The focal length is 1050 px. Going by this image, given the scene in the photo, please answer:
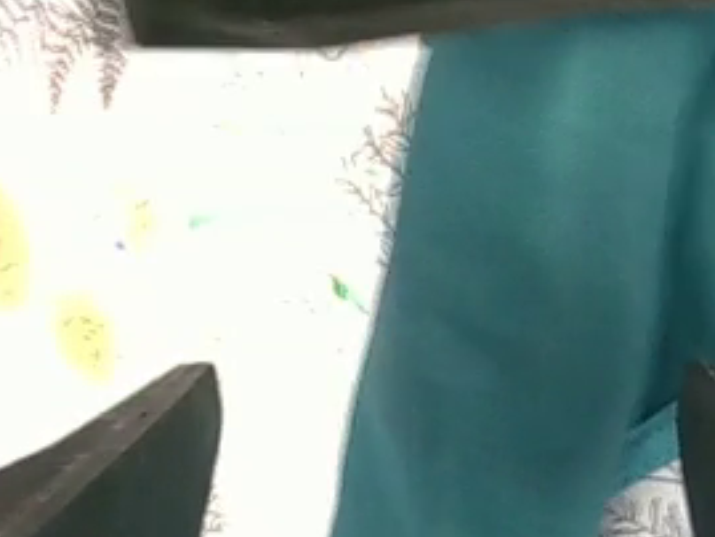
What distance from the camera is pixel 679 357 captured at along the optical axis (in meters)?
0.176

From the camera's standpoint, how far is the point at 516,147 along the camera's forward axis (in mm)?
150

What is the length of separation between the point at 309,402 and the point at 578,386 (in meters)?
0.085

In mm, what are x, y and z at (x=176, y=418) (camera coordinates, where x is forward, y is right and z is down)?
(133, -22, 19)

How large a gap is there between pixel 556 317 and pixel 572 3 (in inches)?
2.17

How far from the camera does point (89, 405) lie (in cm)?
27.6

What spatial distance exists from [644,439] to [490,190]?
0.061 meters

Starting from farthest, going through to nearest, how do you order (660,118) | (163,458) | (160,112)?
(160,112) → (660,118) → (163,458)

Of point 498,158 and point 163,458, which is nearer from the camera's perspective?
point 163,458

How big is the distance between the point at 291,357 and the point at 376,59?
0.225ft

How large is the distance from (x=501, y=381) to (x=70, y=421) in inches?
6.15

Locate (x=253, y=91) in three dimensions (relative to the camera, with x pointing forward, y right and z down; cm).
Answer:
(22.4, -2.2, -3.7)

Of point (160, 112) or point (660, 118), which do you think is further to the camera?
point (160, 112)

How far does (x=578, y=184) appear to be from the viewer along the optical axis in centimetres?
14.9

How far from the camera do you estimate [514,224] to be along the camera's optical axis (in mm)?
153

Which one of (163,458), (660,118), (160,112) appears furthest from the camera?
(160,112)

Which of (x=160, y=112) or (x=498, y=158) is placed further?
(x=160, y=112)

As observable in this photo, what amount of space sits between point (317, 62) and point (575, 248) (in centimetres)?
8.2

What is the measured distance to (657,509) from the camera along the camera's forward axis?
0.613ft

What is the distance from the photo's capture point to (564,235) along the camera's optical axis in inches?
5.97

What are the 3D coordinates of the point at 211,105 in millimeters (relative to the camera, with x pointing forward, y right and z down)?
(232, -31, -36)

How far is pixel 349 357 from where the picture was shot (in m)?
0.222

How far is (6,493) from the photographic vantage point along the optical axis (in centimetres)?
10.0
